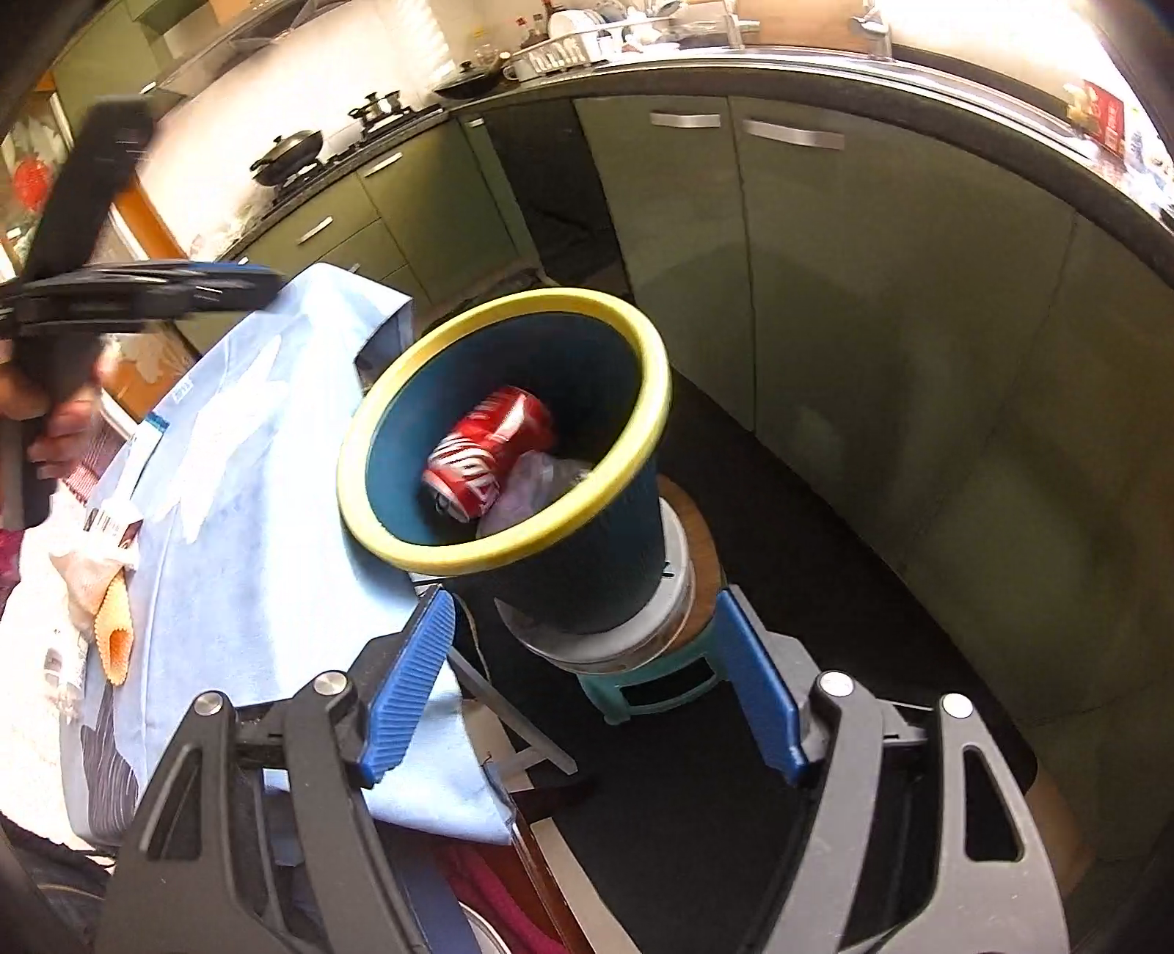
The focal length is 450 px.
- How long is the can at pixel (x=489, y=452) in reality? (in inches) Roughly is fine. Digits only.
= 5
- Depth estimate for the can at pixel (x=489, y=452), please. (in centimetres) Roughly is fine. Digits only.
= 34
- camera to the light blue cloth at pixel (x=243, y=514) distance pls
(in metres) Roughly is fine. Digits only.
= 0.23
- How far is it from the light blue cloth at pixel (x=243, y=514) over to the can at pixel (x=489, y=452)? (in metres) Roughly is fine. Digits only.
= 0.19
